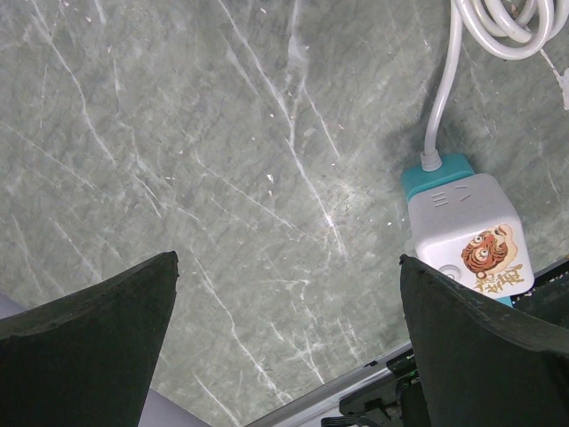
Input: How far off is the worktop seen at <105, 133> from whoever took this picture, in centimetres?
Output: 30.4 centimetres
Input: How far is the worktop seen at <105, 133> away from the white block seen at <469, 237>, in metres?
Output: 0.271 metres
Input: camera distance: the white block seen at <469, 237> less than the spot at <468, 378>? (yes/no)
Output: no
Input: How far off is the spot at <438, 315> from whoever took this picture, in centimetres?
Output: 10.4 centimetres
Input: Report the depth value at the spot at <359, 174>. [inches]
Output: 11.4 inches
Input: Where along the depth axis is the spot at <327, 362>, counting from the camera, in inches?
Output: 15.8 inches
